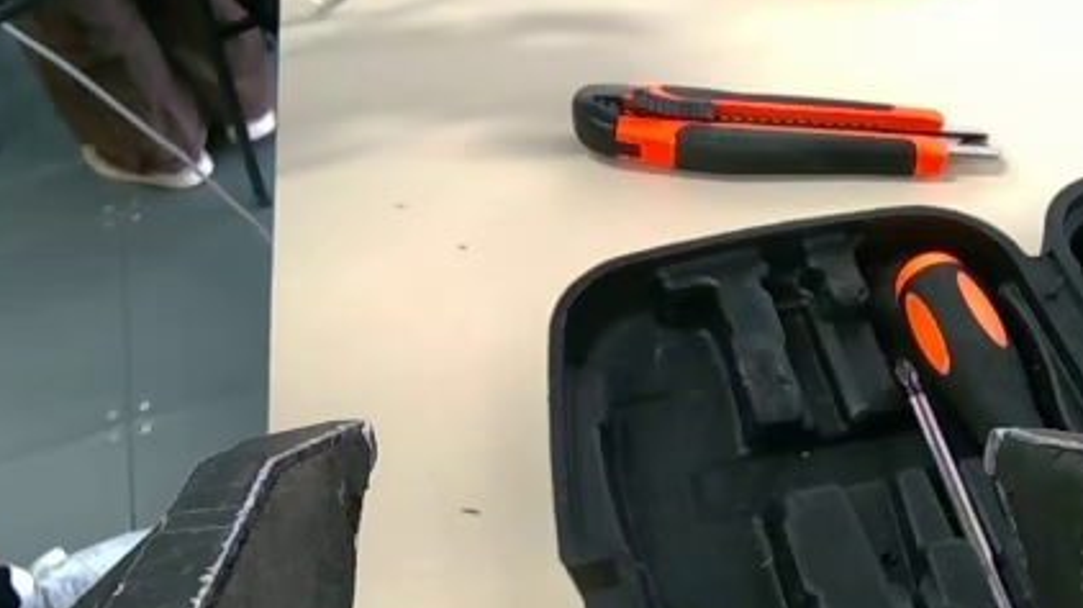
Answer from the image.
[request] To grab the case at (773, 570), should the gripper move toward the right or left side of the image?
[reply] Right.
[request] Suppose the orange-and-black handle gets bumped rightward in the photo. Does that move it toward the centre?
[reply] No.
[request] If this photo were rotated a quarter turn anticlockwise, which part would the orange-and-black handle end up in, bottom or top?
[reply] Top.
